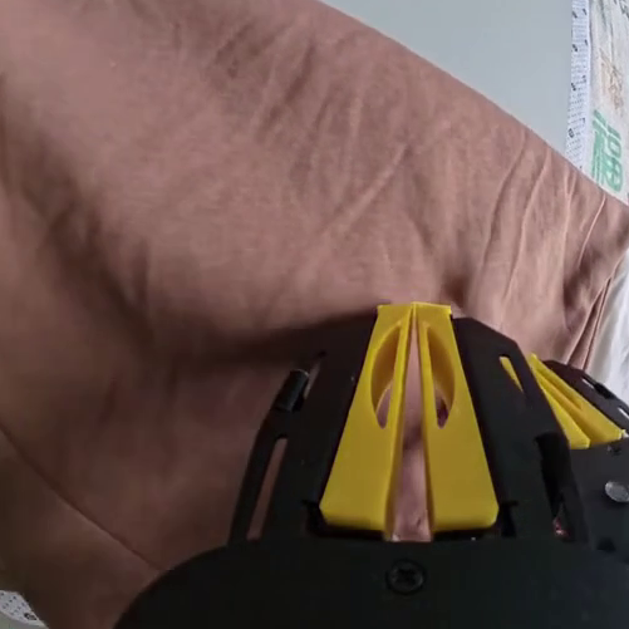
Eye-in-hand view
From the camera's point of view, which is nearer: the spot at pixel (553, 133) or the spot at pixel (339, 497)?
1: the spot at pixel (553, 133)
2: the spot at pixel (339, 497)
2

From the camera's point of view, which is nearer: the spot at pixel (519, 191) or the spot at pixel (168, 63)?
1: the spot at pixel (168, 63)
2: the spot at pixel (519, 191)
1

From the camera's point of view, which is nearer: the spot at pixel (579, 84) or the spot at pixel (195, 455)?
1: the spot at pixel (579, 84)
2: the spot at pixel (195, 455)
2

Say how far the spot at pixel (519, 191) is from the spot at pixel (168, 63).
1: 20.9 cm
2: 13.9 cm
1

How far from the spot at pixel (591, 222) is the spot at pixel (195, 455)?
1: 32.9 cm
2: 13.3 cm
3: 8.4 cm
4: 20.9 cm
1

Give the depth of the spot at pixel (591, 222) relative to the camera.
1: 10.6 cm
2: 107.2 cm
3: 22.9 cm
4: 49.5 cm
3

